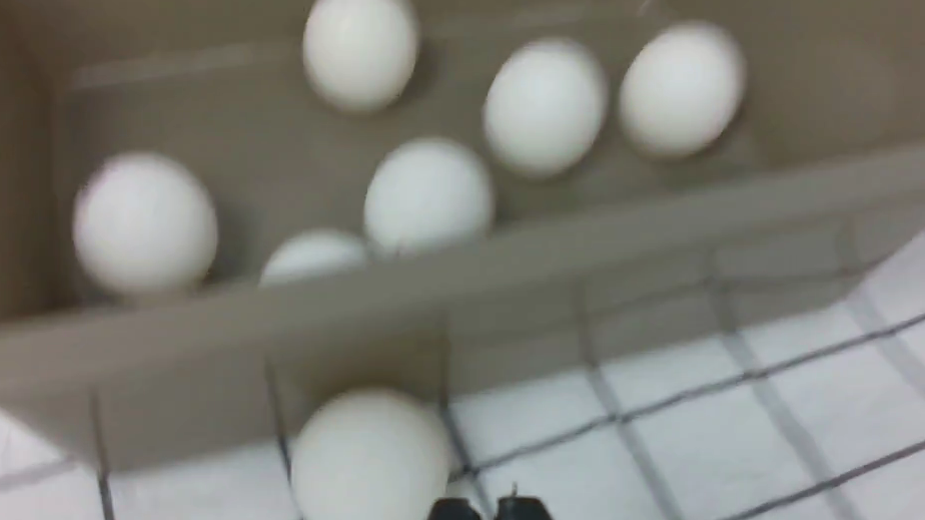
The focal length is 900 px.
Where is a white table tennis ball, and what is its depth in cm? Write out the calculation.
Location: (371, 445)
Edges: (291, 470), (448, 470)
Size in the image = 448 − 291 = 157 px
Physical size ≈ 4.1 cm
Distance from the camera = focal length × physical size / size in the image = 900 × 4.1 / 157 = 23.5 cm
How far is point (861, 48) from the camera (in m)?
0.287
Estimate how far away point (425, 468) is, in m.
0.230
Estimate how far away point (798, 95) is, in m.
0.314
